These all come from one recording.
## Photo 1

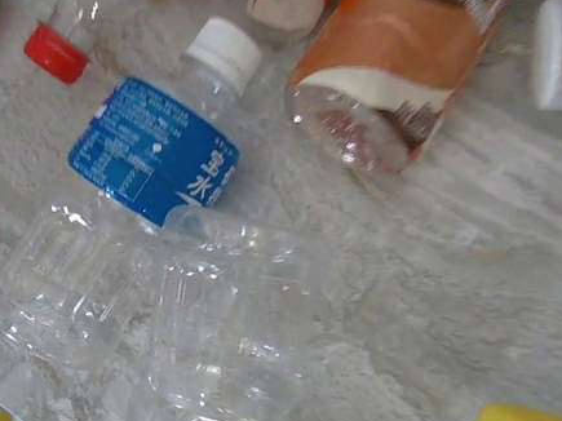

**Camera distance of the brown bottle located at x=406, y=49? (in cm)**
17.7

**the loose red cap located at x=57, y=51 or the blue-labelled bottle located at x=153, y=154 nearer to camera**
blue-labelled bottle

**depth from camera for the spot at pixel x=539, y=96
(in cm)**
19.6

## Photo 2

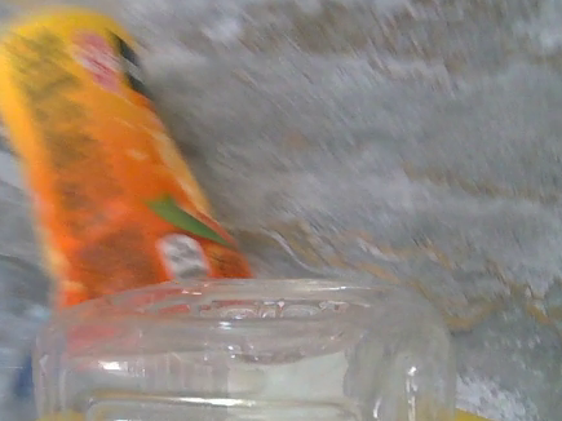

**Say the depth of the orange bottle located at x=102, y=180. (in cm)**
15.3

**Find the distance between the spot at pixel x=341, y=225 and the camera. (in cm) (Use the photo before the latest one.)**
22.9

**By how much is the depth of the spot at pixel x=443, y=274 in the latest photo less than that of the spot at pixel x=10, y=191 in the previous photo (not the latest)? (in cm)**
10.1

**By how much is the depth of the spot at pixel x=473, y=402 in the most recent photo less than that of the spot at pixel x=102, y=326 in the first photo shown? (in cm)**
7.8

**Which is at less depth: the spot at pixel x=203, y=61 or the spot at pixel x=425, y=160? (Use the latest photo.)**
spot at pixel x=425, y=160

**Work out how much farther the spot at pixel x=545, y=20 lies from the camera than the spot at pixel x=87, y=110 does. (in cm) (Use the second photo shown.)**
4.0

